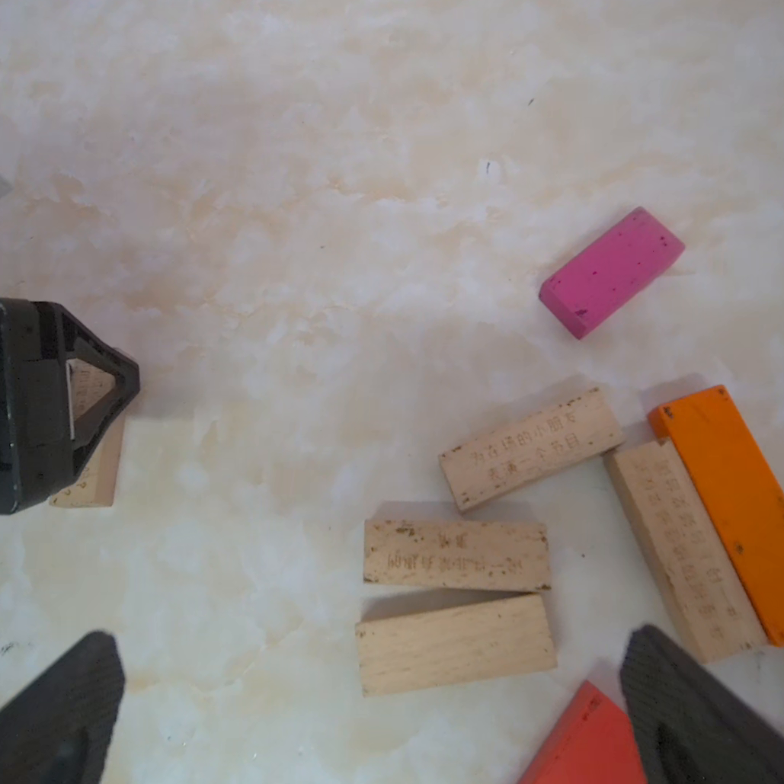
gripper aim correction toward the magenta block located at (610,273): 11.3 cm to the right and 1.8 cm up
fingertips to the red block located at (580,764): 7.7 cm to the right, 11.2 cm down and 4.3 cm forward
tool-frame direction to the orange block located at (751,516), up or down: down
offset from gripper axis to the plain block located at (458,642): 3.6 cm to the right and 9.2 cm down
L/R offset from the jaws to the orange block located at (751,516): 14.9 cm to the right
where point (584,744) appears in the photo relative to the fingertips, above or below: below
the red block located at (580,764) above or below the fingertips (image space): below
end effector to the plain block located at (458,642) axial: 7.3 cm
